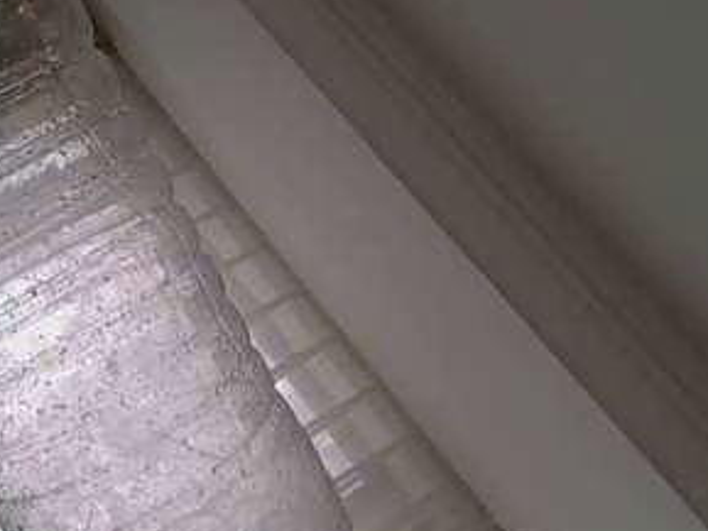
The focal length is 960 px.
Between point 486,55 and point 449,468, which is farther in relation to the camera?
point 449,468

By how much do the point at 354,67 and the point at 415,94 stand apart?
0.526 ft

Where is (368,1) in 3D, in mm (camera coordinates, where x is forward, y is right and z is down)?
(2447, 30, -651)

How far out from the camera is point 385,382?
9.179ft

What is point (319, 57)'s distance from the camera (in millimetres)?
2348

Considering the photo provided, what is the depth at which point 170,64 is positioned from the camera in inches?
114.08

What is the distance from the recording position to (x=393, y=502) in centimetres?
278.6

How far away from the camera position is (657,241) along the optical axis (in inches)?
83.65

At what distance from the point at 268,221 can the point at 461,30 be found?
89.1 centimetres

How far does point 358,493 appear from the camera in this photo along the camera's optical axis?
2715 mm

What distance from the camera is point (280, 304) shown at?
3.006 metres

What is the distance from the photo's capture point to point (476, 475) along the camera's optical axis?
2.639 m

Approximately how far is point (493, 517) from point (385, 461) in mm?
357

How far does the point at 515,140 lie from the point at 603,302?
43.7cm

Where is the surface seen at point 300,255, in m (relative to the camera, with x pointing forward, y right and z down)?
(2.830, -0.162, -0.027)

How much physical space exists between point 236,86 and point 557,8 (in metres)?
0.936

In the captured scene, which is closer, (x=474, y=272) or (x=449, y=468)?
(x=474, y=272)

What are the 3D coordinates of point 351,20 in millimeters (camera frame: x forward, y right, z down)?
(2402, -12, -594)

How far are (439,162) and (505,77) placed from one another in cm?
23.5

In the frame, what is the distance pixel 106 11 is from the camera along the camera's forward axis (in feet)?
9.863
